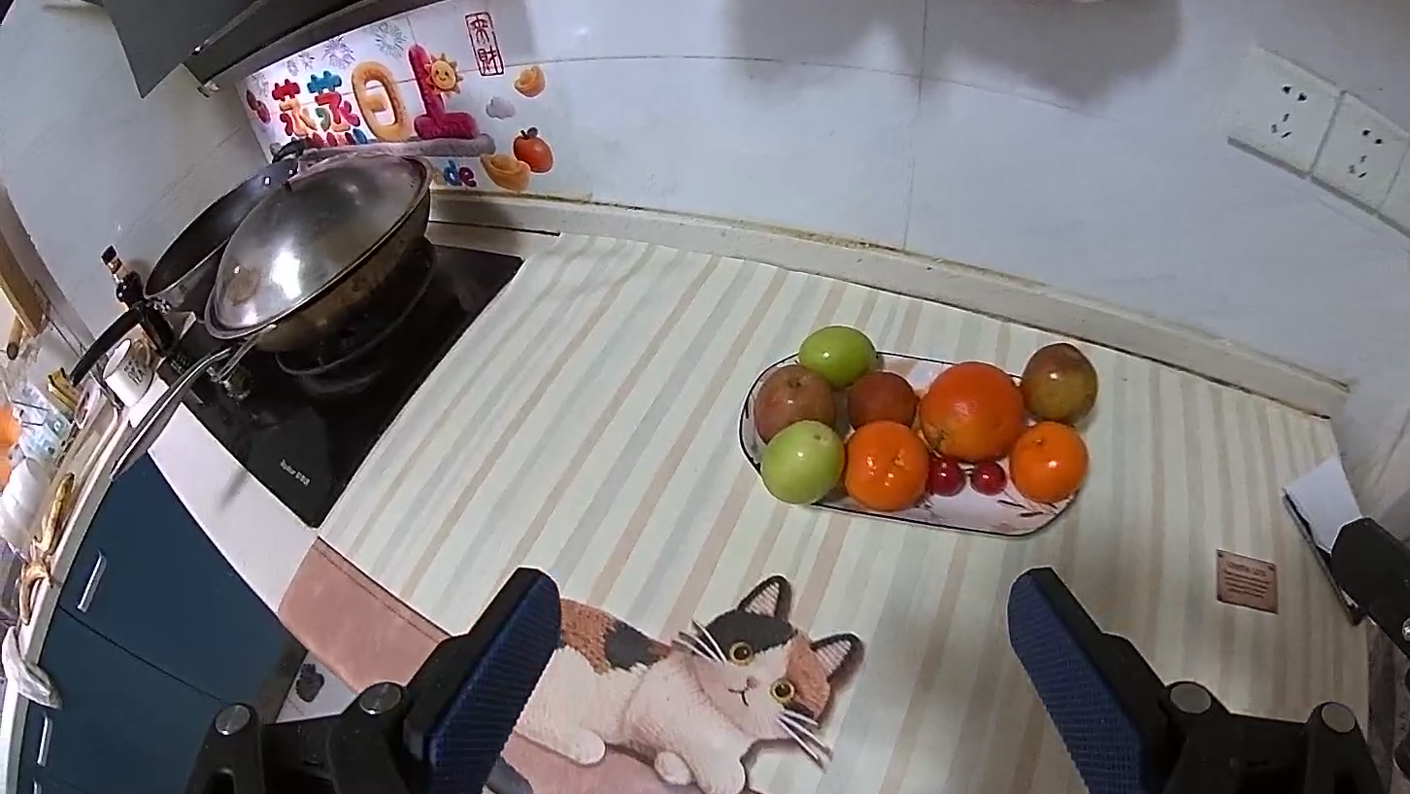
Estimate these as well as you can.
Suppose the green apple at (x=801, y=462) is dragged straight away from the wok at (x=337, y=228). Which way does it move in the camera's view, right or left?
Right.

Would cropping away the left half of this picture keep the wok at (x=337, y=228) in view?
No.

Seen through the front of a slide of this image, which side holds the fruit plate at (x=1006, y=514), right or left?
Right.

